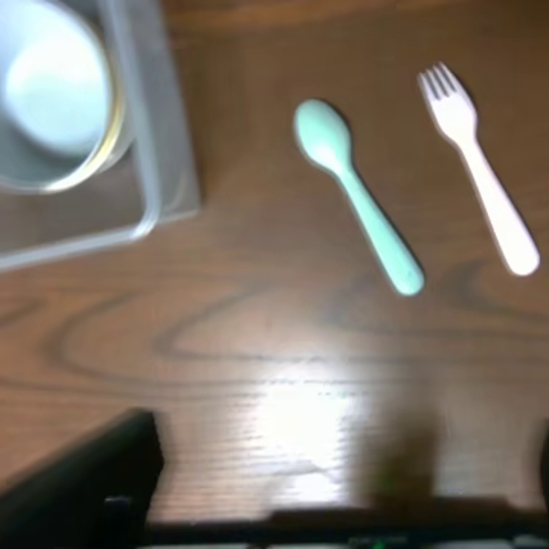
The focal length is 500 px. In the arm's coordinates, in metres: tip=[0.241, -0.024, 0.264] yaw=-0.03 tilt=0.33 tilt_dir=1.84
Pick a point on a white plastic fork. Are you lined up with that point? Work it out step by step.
White plastic fork: at (447, 99)
Going straight down, the gripper lands at: (383, 279)
Offset right in the picture ≈ 0.042 m
Offset up in the picture ≈ 0.127 m
Picture right, in the arm's axes = (cos(yaw), sin(yaw)) = (cos(-0.03), sin(-0.03)) = (1.000, -0.030)
Picture up, in the arm's axes = (-sin(yaw), cos(yaw)) = (0.030, 1.000)
Move = offset right × picture right + offset up × picture up = 0.042 × (1.000, -0.030) + 0.127 × (0.030, 1.000) = (0.046, 0.126) m
New position = tip + move = (0.241, -0.024) + (0.046, 0.126) = (0.287, 0.102) m
Distance to move = √(0.046² + 0.126²) = 0.134 m
Lined up (within 0.02 m)? 0.134 ≥ 0.02, so no
